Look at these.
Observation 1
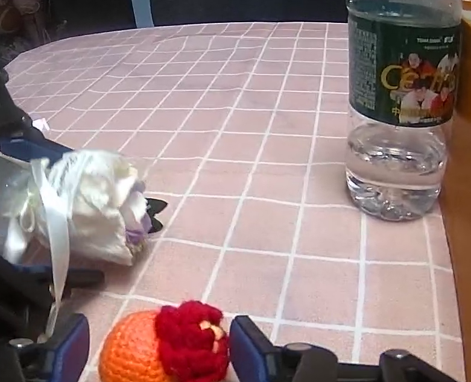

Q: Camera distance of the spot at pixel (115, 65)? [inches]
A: 22.1 in
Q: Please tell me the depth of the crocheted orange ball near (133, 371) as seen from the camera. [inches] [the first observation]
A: 5.8 in
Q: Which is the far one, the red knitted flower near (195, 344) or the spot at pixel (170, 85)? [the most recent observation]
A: The spot at pixel (170, 85)
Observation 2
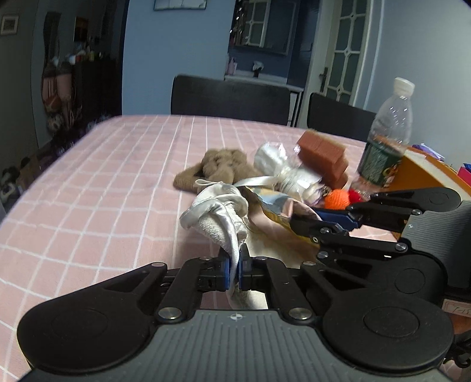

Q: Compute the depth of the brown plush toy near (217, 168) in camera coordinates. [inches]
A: 11.3 in
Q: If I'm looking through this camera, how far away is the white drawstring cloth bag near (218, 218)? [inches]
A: 5.2 in
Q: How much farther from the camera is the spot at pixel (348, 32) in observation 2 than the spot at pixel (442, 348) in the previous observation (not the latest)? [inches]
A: 43.2 in
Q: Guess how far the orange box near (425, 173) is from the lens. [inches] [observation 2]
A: 8.9 in
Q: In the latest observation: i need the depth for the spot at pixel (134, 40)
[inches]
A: 57.0 in
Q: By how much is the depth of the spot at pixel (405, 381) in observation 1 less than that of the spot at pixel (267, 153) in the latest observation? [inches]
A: 9.5 in
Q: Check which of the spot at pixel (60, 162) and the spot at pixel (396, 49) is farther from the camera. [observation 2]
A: The spot at pixel (396, 49)
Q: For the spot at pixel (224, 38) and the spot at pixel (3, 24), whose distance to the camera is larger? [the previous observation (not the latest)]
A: The spot at pixel (3, 24)
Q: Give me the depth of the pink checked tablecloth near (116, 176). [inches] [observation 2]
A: 12.8 in
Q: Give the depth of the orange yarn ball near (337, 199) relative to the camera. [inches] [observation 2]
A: 11.5 in
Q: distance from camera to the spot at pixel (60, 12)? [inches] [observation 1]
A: 110.5 in
